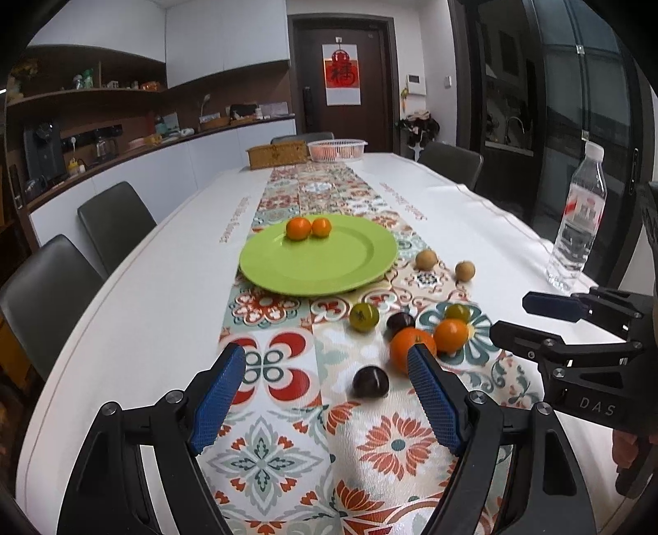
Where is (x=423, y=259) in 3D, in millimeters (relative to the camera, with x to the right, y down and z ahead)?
(126, -26, 311)

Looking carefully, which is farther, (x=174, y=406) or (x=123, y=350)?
(x=123, y=350)

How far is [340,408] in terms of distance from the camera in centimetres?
17.9

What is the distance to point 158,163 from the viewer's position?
3.919 feet

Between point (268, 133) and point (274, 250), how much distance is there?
5.799 ft

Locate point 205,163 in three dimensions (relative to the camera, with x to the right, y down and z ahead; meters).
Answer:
(-0.983, -0.940, 1.738)

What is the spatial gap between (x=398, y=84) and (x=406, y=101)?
18.8cm

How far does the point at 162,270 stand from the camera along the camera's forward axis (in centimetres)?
37.4

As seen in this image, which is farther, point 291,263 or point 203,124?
point 203,124

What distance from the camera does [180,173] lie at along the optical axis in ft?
4.920

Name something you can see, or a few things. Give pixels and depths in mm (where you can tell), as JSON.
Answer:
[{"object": "green plate", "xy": [324, 268], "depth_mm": 329}, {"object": "clear water bottle", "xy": [580, 222]}, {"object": "woven box", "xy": [277, 154], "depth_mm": 973}, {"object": "white plastic basket", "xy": [337, 148], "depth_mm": 951}]

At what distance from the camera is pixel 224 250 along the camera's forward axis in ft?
1.336

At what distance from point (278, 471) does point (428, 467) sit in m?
0.106

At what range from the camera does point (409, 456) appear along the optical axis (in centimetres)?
14.0

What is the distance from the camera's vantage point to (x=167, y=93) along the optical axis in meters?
1.399

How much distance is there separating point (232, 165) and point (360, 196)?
164.7 centimetres

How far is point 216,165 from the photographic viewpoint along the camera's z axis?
1.766m

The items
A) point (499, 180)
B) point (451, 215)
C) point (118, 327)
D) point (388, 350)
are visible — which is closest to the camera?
point (388, 350)
